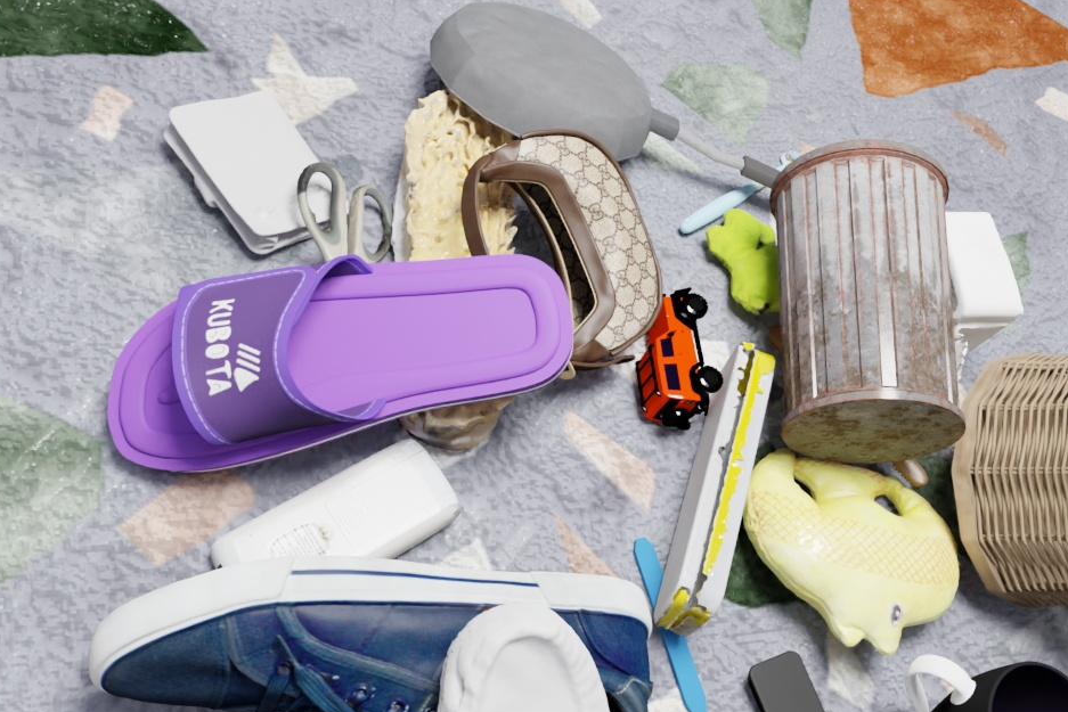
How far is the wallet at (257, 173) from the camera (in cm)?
70.8
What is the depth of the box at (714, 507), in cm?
69.6
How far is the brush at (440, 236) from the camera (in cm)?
71.3
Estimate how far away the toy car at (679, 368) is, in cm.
74.3
